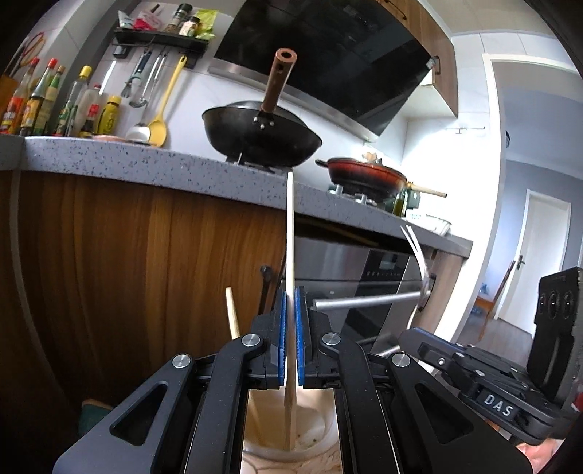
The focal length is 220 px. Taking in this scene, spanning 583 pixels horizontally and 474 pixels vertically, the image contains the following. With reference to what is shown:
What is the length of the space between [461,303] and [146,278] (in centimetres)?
126.0

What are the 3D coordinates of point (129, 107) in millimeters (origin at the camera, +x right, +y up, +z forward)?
(-568, 468, 527)

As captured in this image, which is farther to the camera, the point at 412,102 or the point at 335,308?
the point at 412,102

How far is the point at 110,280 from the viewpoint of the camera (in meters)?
0.237

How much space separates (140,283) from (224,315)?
145 millimetres

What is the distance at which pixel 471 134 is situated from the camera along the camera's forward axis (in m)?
0.843

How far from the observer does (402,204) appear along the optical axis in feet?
3.307

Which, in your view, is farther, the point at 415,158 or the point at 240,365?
the point at 415,158

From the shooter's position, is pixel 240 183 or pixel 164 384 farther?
pixel 240 183

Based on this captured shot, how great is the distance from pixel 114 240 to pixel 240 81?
0.789 metres

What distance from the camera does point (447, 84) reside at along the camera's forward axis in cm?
78.2

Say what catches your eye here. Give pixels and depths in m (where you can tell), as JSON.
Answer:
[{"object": "pale wooden chopstick", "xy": [290, 226], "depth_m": 0.153}, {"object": "cream cup", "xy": [316, 434]}]

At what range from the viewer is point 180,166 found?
229 millimetres

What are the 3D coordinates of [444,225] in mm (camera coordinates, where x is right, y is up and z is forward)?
(737, 75, 899)

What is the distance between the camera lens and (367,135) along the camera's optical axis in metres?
1.028

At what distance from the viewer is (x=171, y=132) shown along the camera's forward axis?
0.663 m

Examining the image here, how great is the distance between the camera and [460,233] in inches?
36.48

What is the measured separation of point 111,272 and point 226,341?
22.6 cm
